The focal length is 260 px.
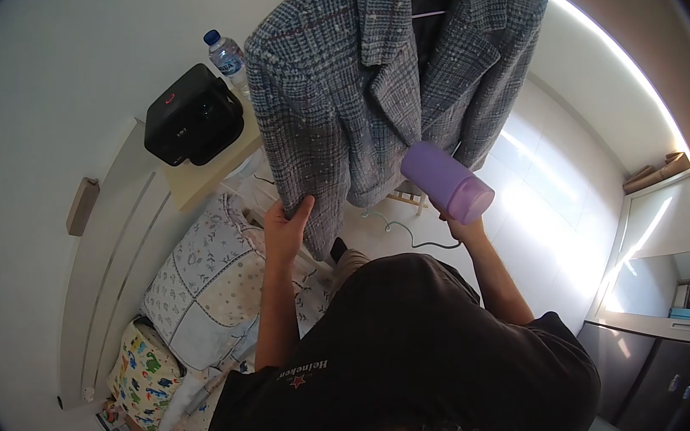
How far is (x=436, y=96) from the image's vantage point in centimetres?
35.3

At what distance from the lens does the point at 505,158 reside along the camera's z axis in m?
1.408

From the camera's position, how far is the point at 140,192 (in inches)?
23.54

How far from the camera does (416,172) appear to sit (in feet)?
1.449

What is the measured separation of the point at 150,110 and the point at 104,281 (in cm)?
64.4

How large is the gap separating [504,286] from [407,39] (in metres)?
0.400

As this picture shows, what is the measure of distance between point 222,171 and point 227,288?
390 millimetres

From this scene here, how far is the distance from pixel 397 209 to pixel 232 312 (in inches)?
42.66

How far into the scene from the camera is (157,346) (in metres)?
0.744

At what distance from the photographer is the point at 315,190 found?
0.426 meters

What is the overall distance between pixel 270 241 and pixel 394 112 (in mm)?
282

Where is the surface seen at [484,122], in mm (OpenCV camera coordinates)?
(288, -189, 452)

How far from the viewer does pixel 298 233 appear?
42.2cm

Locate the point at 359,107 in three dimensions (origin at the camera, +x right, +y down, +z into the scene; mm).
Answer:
(19, -131, 296)

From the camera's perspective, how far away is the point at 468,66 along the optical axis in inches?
10.94

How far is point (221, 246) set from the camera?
780mm

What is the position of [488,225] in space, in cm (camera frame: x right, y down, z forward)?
(83.9, 5.8, 135.0)

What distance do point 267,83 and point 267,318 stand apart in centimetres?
37.3
